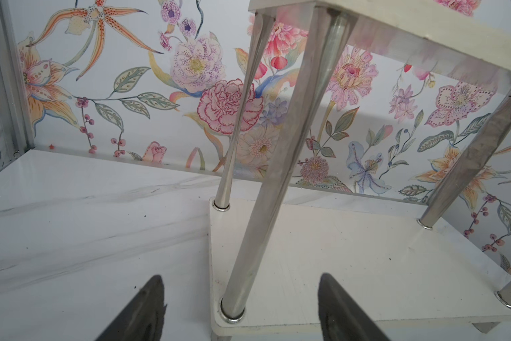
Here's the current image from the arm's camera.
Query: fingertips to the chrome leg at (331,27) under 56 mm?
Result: No.
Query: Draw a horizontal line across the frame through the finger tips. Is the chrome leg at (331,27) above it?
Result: Yes.
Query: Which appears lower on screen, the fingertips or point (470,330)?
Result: Point (470,330).
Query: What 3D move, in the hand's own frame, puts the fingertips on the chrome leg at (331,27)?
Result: Right by 50 mm, up by 93 mm and forward by 77 mm.
